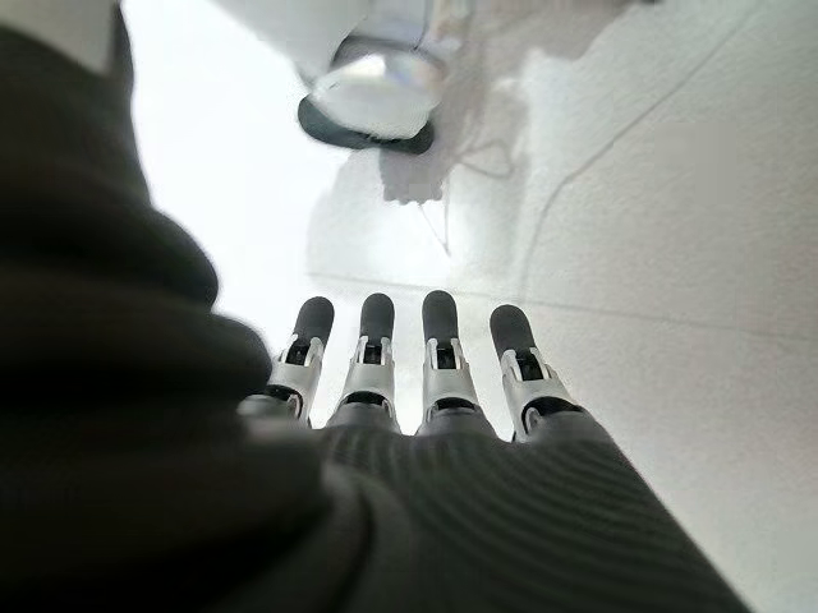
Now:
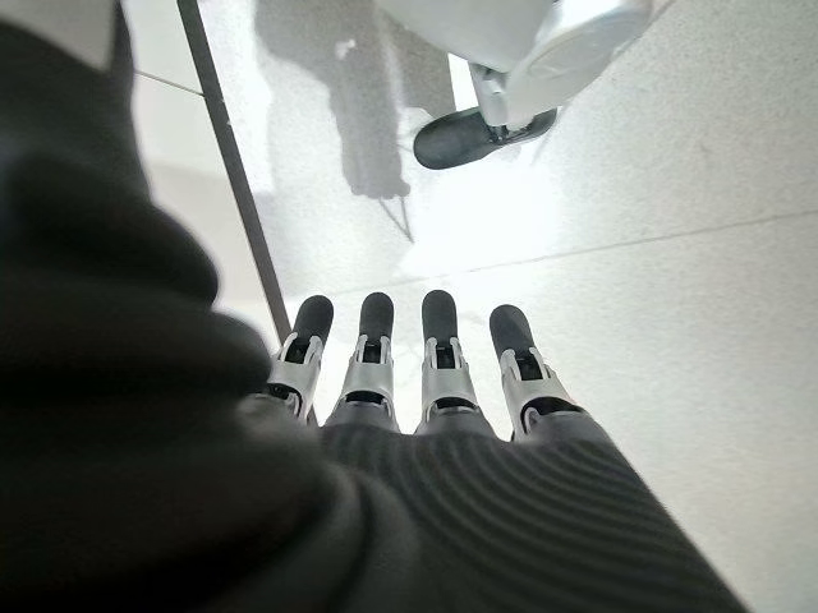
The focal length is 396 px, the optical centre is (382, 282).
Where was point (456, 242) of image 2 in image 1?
[258, 239]
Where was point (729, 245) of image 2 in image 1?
[483, 313]
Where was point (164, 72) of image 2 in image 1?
out of view
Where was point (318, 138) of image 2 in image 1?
[147, 96]
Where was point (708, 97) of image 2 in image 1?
[492, 179]
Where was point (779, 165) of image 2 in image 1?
[536, 256]
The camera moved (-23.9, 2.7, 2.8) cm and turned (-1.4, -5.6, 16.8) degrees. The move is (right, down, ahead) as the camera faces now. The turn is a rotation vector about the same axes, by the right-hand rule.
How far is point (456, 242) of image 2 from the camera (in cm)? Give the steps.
In image 1: (258, 239)
Lens distortion: small
Without the rotation = (258, 239) rotated by (1.4, 5.6, -16.8) degrees = (290, 262)
Shift in x = 290 - 456 = -166 px
Pixels from centre = 290 - 382 = -92 px
Depth = (focal length * move right - pixels from centre * move ahead) / shift = (396 * (-23.9) - (-92) * 2.8) / (-166) = (-9464.4 - (-257.6)) / (-166) = -9206.8 / (-166) = 55.5 cm
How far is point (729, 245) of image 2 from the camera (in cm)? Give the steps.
In image 1: (483, 313)
Lens distortion: too large to triangulate
Estimated depth: about 52.2 cm
